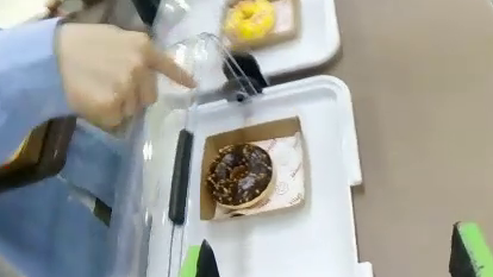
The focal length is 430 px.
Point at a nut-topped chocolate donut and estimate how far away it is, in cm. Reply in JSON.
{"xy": [241, 174], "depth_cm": 55.9}
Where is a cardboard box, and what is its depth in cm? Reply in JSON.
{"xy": [280, 136], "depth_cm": 60.0}
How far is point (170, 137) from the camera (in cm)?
43.1
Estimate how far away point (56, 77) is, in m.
0.300
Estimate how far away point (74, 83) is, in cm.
30.6
